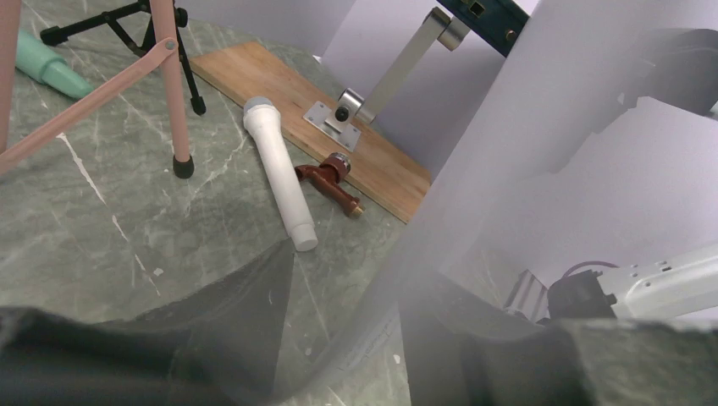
I'd like the distance from the camera to the stand @ (x=53, y=35). Round it. Don't use digits.
Answer:
Thirty-nine centimetres
How far do the arm's fingertips sit from the white microphone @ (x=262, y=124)? Round it. Don't use digits.
Answer:
Thirty-six centimetres
Is the stand @ (x=53, y=35) leftward or rightward of the gripper?
Answer:
Left
